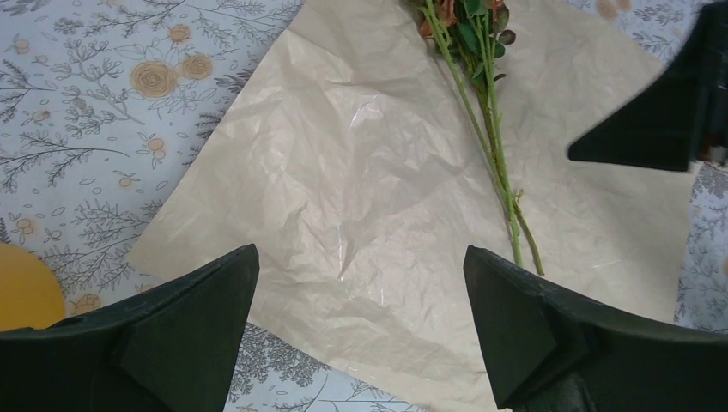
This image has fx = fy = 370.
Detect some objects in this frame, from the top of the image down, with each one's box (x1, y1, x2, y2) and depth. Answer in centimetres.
1. brown paper sheet: [130, 0, 692, 412], 37.6 cm
2. flower with green stem: [417, 0, 544, 276], 42.1 cm
3. yellow round object: [0, 243, 64, 331], 25.1 cm

